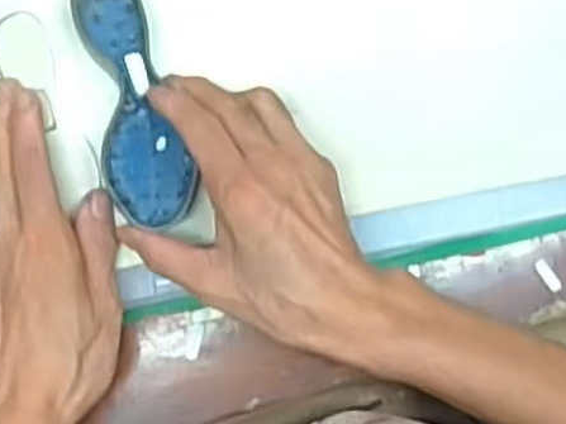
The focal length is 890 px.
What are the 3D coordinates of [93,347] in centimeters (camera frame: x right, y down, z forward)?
(-9.6, 6.9, 45.8)

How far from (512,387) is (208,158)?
0.583 feet

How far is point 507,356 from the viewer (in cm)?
41.7

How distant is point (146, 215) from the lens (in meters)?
0.476

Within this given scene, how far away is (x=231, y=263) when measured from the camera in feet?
1.430

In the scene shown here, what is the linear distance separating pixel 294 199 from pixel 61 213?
12.3 centimetres

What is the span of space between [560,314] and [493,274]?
4.8 centimetres

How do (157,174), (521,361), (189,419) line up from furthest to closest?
1. (189,419)
2. (157,174)
3. (521,361)

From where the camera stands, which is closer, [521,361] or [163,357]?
[521,361]

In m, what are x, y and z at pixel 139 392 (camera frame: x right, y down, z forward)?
(-0.088, 0.112, 0.556)

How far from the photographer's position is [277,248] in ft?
1.374

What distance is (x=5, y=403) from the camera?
44.7cm

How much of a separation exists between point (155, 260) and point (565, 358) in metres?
0.209

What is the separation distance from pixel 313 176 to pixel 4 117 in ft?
0.544

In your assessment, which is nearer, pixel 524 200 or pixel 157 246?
pixel 157 246

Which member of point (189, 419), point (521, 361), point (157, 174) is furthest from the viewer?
point (189, 419)

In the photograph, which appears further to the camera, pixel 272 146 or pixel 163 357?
pixel 163 357

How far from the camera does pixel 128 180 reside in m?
0.474

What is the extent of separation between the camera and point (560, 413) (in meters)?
0.401

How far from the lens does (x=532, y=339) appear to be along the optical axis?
1.419 feet

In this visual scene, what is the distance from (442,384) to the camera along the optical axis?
16.45 inches

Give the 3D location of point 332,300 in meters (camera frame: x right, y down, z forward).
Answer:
(0.024, 0.042, 0.425)

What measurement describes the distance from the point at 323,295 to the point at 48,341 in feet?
0.458
